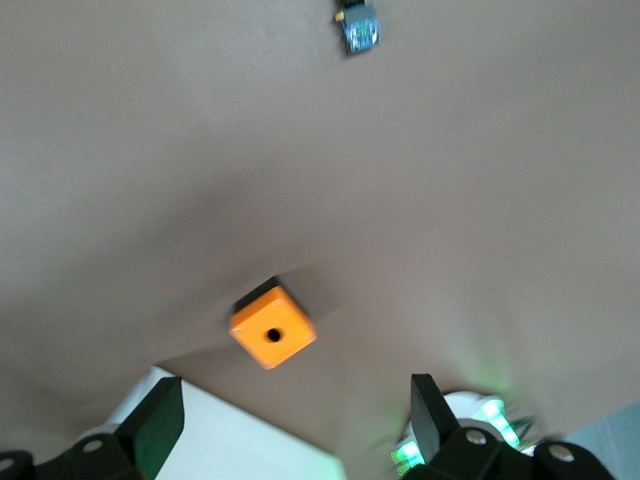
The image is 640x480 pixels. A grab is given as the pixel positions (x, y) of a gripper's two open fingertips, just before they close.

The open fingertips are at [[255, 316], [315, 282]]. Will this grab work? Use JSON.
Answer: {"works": false, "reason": "finger_hits_object"}

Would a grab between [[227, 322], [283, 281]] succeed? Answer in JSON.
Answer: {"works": true}

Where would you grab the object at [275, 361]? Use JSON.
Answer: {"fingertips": [[226, 317], [292, 291]]}

